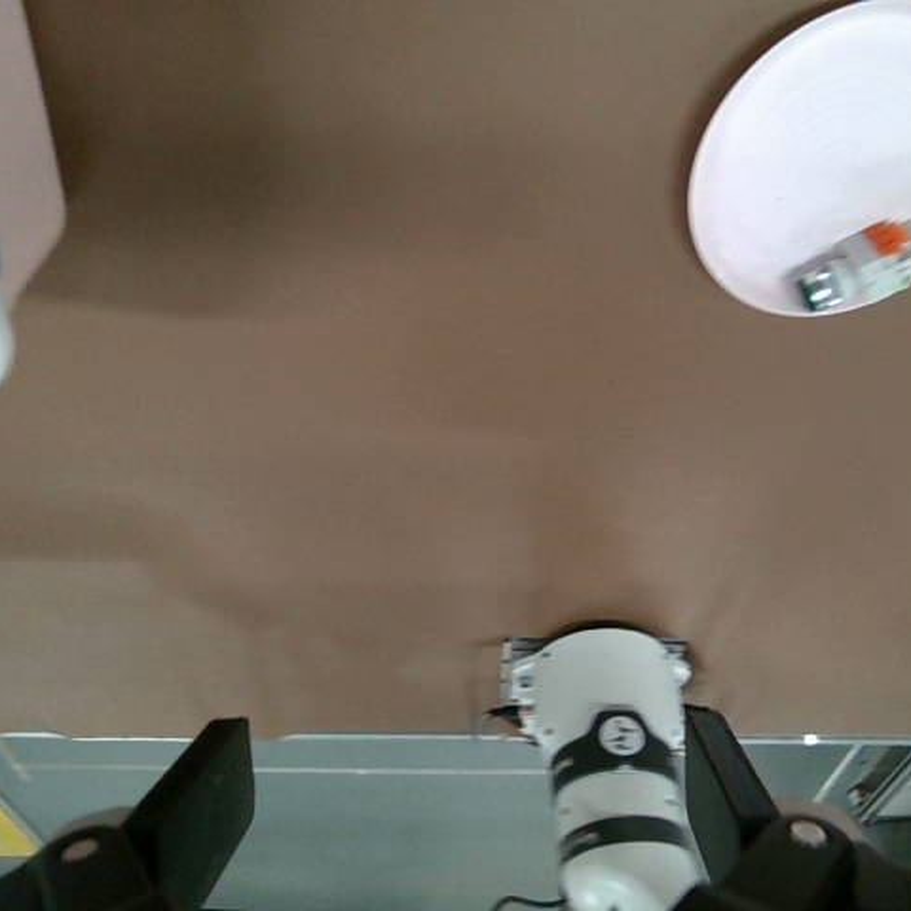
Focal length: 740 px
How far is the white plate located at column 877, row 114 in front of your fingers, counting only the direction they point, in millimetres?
284 mm ahead.
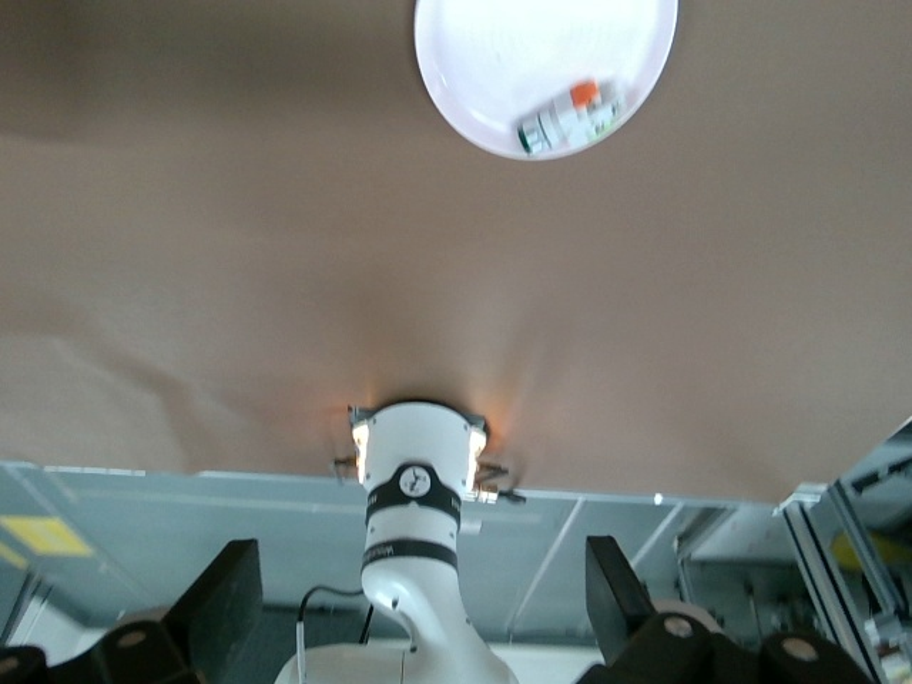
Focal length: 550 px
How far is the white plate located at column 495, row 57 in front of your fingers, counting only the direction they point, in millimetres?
283 mm ahead.
